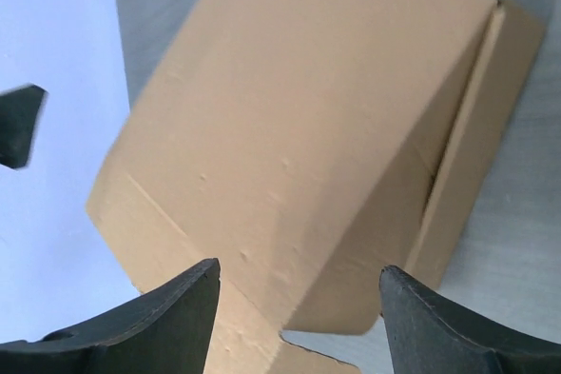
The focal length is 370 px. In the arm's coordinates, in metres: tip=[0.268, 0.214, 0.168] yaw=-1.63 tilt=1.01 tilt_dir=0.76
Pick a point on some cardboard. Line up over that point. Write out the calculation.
Cardboard: at (280, 148)
Spot straight below the gripper: (402, 238)
Gap right in the picture ≈ -0.060 m
Gap up in the picture ≈ 0.044 m
Picture right, in the arm's axes = (cos(yaw), sin(yaw)) = (cos(-1.63), sin(-1.63)) = (-0.059, -0.998)
Picture up, in the arm's axes = (-sin(yaw), cos(yaw)) = (0.998, -0.059)
Move = gap right · picture right + gap up · picture up = -0.060 · (-0.059, -0.998) + 0.044 · (0.998, -0.059) = (0.047, 0.057) m
New position = tip + move = (0.268, 0.214) + (0.047, 0.057) = (0.315, 0.271) m
Distance to move = √(0.047² + 0.057²) = 0.074 m
Lined up to begin with (within 0.02 m)? 0.074 ≥ 0.02, so no
